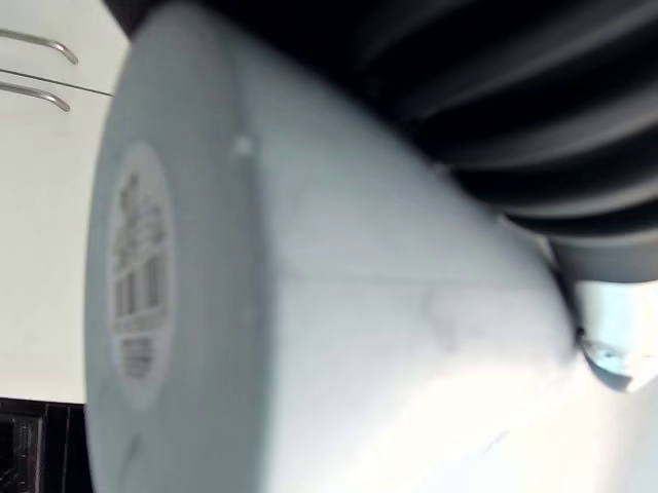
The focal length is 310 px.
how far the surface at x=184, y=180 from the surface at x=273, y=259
Roughly 2.7 centimetres
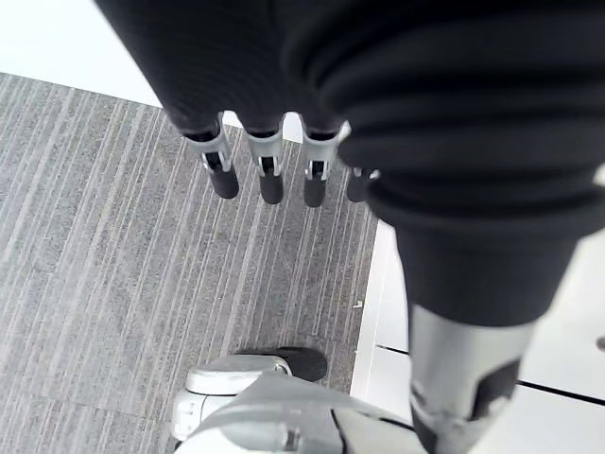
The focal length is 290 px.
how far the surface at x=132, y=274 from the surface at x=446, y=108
Roughly 68.5 centimetres
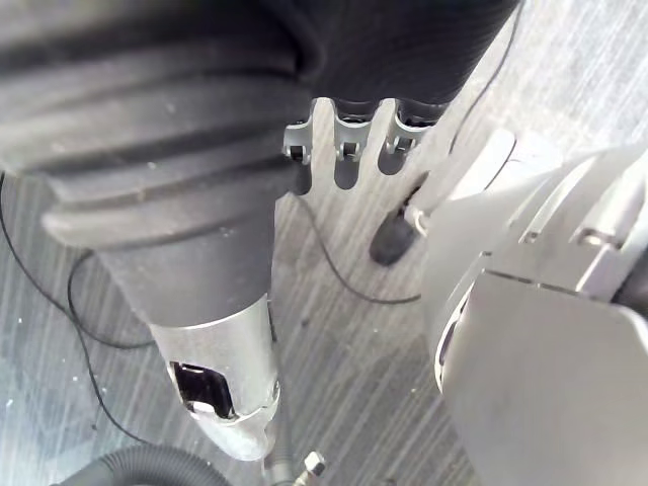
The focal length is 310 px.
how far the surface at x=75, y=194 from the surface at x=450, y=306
Roughly 16.6 centimetres
